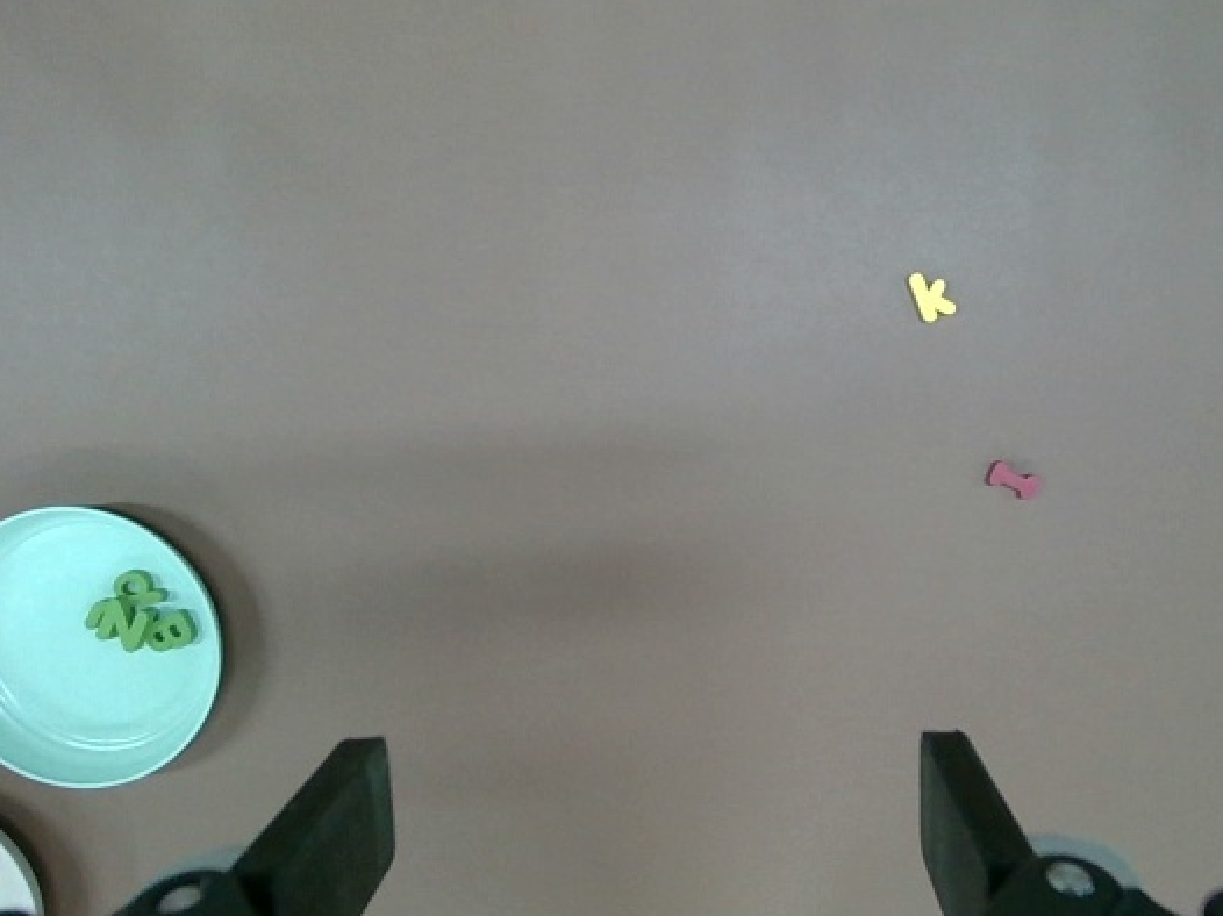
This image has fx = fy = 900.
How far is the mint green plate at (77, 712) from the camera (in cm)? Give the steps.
Real size ~ 19.6 cm
Edge pixels: (94, 510), (94, 786)
Size in pixels = 786 - 510 = 276 px
Distance from the camera = focal length * real size / size in pixels = 900 * 19.6 / 276 = 63.9 cm
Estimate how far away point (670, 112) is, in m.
0.591
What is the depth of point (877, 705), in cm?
63.2
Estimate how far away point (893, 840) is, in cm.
64.3
